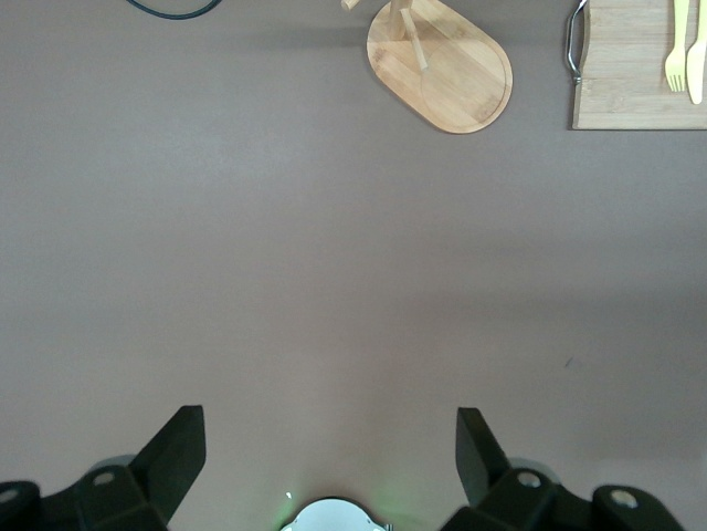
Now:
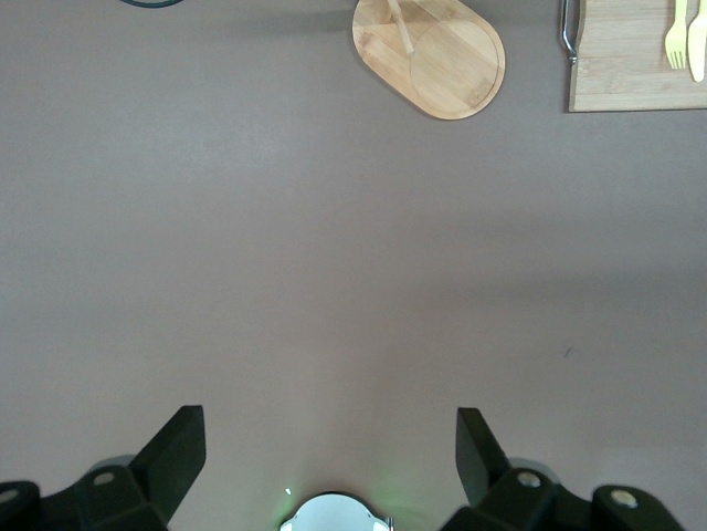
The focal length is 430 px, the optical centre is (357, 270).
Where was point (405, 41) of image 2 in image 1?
[420, 57]
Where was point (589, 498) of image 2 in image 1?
on the gripper
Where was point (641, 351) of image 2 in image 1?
[639, 363]
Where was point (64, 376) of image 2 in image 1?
[71, 374]
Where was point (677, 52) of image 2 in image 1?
[677, 76]
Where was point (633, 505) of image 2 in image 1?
on the gripper
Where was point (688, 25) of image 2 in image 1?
[687, 51]
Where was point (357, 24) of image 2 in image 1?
[371, 40]
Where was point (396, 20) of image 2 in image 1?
[410, 37]
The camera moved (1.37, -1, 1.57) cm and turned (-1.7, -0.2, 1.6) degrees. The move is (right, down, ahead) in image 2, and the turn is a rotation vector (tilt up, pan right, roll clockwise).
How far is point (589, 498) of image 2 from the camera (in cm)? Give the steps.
Same point in image 1: it moves with the camera, so can't triangulate
Estimated depth ≈ 70.2 cm
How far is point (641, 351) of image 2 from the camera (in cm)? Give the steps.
Same point in image 1: (639, 363)
Lens distortion: small
With the camera's turn undone = (639, 363) rotated by (1.7, 0.2, -1.6) degrees = (642, 342)
Disparity in y = 342 − 351 = -9 px, too small to triangulate
Estimated depth ≈ 66.9 cm
